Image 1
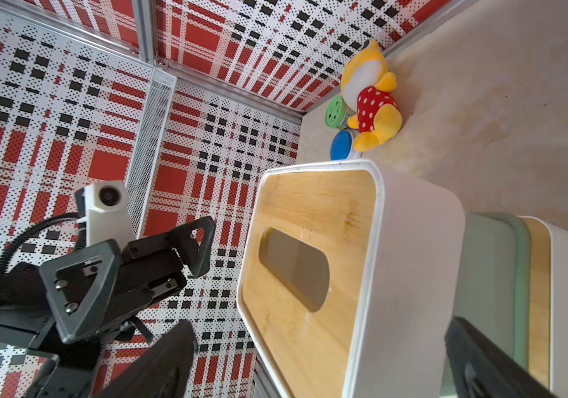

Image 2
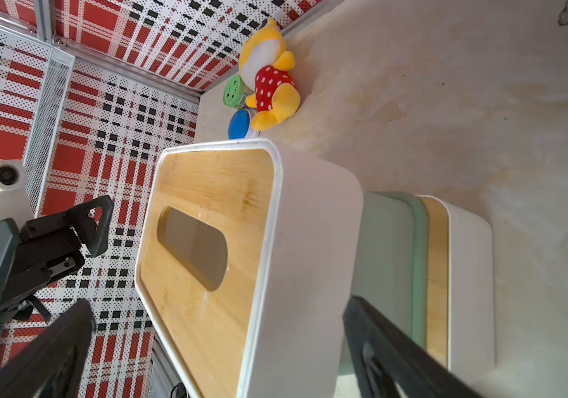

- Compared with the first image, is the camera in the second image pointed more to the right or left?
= right
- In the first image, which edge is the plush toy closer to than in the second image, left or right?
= right
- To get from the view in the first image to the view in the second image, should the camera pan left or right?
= right
